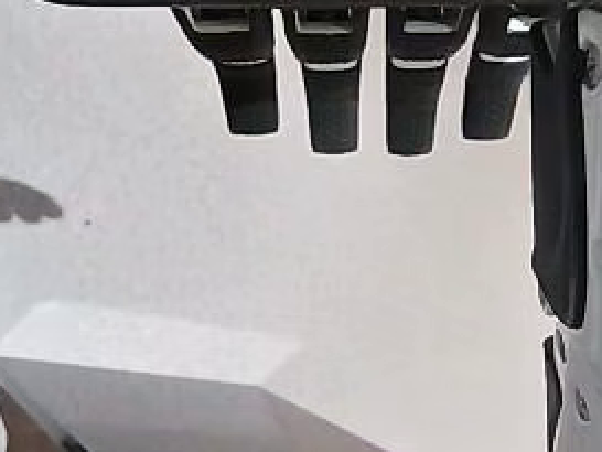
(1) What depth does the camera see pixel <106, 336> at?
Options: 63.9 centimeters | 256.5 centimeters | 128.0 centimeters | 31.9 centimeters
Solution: 63.9 centimeters
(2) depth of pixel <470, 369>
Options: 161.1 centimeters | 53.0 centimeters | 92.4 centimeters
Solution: 92.4 centimeters
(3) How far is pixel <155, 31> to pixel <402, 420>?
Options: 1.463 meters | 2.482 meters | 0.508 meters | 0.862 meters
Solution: 0.508 meters
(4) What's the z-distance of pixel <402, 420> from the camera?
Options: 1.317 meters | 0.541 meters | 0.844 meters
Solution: 0.844 meters
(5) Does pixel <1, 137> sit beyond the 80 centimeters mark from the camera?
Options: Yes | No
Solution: No
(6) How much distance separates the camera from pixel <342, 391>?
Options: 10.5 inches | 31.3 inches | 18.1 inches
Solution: 31.3 inches
